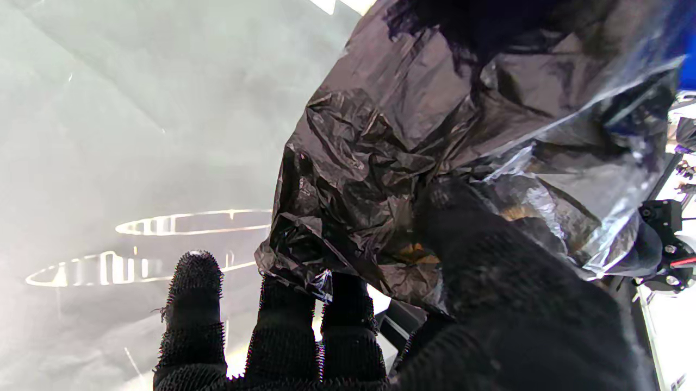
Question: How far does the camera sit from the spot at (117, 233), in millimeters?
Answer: 468 mm

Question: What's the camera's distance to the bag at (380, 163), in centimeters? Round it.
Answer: 9 cm

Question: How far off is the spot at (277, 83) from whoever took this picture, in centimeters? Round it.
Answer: 59 cm

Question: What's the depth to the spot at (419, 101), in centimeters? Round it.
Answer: 9 cm

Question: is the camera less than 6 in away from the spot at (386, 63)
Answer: yes

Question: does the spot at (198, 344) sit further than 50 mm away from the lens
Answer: yes

